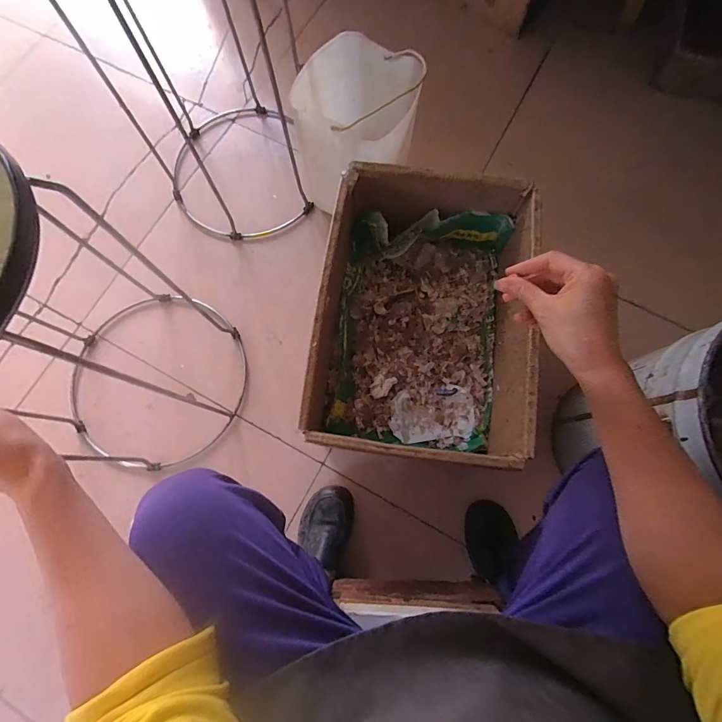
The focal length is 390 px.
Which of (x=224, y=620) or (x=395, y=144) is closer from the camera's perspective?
(x=224, y=620)

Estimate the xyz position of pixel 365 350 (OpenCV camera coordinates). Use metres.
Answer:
(0.008, -0.021, 0.781)

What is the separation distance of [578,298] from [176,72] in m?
1.242

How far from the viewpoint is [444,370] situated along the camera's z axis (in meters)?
0.794

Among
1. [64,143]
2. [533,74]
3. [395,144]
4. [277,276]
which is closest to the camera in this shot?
[395,144]

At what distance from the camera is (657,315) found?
102.1cm

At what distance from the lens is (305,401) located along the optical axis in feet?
1.867

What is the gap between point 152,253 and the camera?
90.6 centimetres

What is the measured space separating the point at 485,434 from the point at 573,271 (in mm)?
466

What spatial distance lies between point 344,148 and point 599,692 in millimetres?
787

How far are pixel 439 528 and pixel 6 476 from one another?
68.1 centimetres

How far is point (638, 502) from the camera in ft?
1.118

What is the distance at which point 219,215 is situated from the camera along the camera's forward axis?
3.017 feet

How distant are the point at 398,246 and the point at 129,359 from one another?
0.627m

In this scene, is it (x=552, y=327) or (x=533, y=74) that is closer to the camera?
(x=552, y=327)

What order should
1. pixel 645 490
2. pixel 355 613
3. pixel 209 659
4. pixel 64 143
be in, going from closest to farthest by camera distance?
1. pixel 209 659
2. pixel 645 490
3. pixel 355 613
4. pixel 64 143

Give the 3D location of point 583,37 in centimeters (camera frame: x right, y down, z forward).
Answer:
(55.9, -81.3, 98.2)

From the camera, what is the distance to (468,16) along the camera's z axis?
1.122m

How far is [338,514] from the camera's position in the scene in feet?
2.356

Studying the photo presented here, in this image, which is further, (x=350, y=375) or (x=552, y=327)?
(x=350, y=375)

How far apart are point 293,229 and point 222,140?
32.3cm

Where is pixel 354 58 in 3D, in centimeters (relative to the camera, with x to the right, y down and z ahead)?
(-1.2, -58.9, 76.0)

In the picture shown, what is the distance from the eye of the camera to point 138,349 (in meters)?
0.852
